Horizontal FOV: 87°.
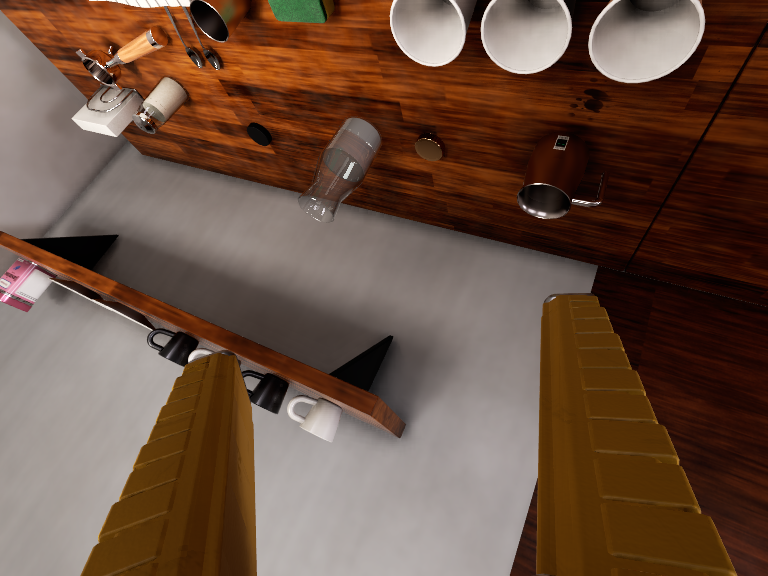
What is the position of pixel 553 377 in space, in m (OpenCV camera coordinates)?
(0.043, 0.023, 0.103)

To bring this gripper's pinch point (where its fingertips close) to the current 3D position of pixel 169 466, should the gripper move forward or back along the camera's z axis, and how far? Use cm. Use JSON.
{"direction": "back", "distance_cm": 7.3}

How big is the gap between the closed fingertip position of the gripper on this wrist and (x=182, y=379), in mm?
77

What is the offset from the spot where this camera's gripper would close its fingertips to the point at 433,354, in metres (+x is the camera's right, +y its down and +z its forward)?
(0.102, 0.113, 0.689)

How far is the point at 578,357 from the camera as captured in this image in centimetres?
10.6

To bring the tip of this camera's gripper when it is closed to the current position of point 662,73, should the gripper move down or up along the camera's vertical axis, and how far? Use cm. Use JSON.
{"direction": "up", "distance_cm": 23.8}

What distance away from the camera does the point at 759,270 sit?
68.9 centimetres

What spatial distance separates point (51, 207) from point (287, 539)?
4.271 ft

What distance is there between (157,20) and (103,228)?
74.1 cm

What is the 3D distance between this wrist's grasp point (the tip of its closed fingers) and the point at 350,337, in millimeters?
759

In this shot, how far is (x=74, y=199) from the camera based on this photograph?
138.2cm

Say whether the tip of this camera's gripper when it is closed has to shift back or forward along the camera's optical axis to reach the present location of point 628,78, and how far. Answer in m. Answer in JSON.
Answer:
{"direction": "forward", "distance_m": 0.253}

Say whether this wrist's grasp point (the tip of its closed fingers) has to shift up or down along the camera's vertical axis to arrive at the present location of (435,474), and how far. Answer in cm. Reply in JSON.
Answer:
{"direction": "down", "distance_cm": 31.7}

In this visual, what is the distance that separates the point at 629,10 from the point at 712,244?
1.448 ft

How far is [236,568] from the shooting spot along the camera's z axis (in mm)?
78

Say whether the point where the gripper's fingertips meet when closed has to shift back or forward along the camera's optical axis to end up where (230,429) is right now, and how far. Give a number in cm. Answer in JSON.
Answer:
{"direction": "back", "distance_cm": 5.7}

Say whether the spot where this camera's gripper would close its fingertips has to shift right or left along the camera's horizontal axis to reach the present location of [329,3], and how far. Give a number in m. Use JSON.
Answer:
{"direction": "left", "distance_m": 0.082}

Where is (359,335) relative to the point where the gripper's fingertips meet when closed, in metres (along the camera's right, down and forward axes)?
(-0.058, 0.080, 0.747)

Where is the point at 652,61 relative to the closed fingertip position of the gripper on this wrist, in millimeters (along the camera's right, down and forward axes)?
(272, -259, 249)

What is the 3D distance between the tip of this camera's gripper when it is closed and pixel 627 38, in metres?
0.473
